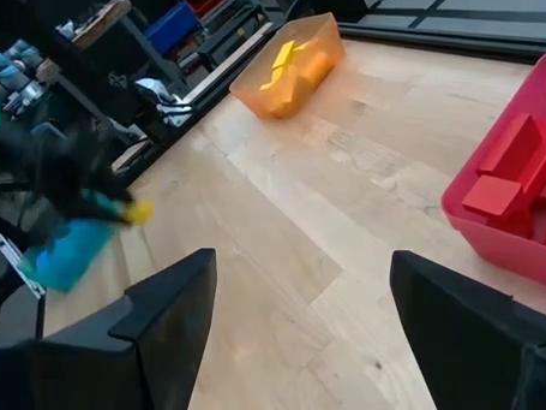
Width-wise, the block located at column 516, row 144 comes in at 32 millimeters.
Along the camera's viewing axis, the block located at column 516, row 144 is 296 millimeters out.
